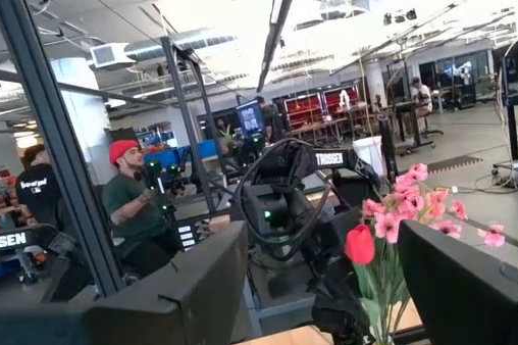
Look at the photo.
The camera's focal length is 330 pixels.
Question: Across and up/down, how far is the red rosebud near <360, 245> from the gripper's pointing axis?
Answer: 84 millimeters to the right, then 174 millimeters down

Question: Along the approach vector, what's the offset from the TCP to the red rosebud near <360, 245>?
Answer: 278 millimeters

